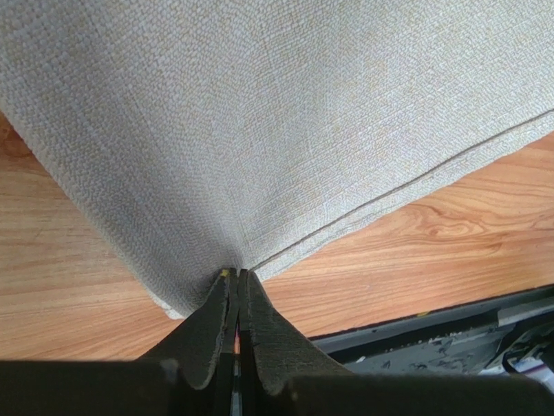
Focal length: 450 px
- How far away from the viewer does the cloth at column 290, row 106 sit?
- ~12.5 cm
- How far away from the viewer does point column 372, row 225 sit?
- ~19.1 cm
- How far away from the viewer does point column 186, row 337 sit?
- ~8.6 cm
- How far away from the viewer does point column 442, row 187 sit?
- ~19.8 cm
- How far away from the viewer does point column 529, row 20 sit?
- ~14.7 cm
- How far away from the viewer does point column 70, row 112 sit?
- ~9.5 cm
